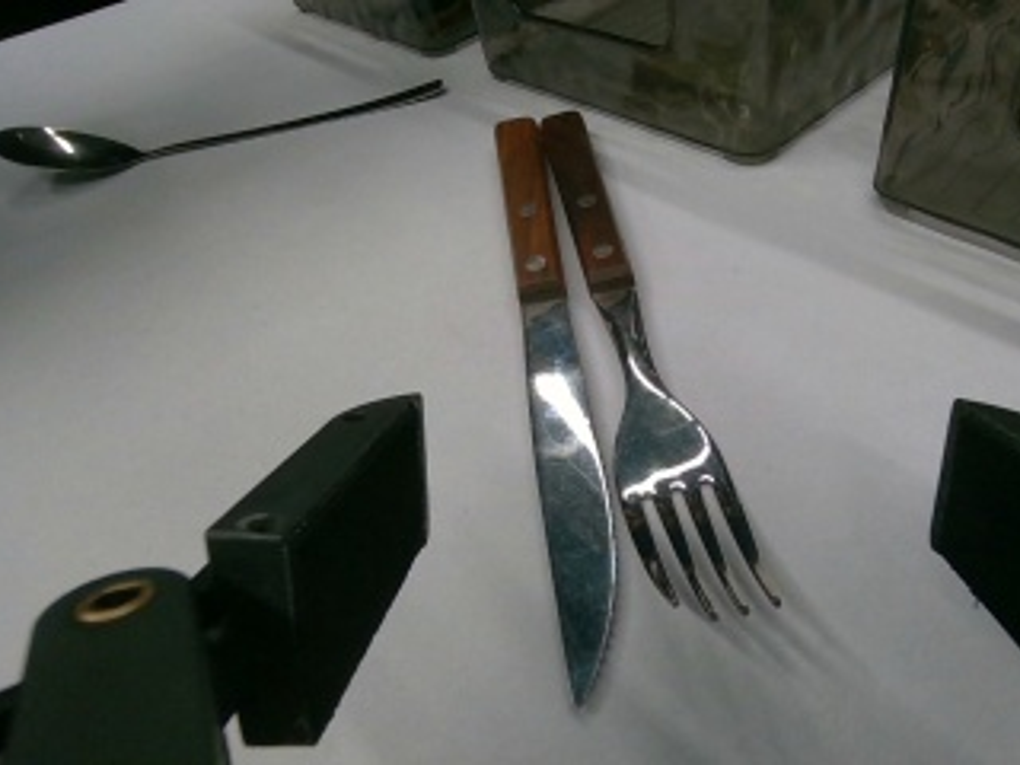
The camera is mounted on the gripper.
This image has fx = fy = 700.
What's the spatial distance between the wooden-handled knife located at [559, 463] and the matching fork located at [661, 457] in cm?
approx. 2 cm

Tell me if the wooden-handled knife located at [559, 463] is wider than 3 cm. (Y/N)
N

Which one is closer to the lens, the matching fork located at [661, 457] or the spoon located at [68, 148], in this image?
the matching fork

How far from the camera would you say the wooden-handled knife located at [559, 463] is in cm?
approx. 16 cm

